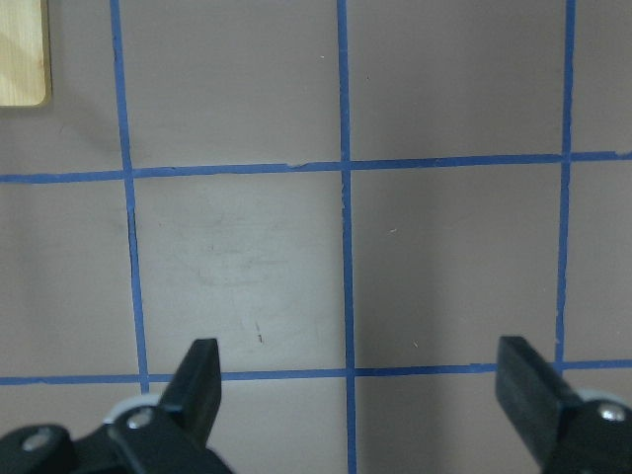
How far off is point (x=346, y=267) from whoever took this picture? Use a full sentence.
The camera is separated from point (x=346, y=267) by 20 in.
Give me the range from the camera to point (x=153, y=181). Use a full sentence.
The distance between the lens and point (x=153, y=181) is 20 in.
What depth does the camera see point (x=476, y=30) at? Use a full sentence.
Relative to the camera, point (x=476, y=30) sits at a depth of 19 in.
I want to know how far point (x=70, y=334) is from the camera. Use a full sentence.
The range from the camera to point (x=70, y=334) is 20 in.
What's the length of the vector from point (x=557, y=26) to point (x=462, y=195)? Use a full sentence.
distance from point (x=557, y=26) to point (x=462, y=195) is roughly 8 in
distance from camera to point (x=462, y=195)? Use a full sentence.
Point (x=462, y=195) appears at a camera distance of 20 in.
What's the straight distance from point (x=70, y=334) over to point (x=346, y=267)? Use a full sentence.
Taking depth into account, point (x=70, y=334) and point (x=346, y=267) are 13 in apart.
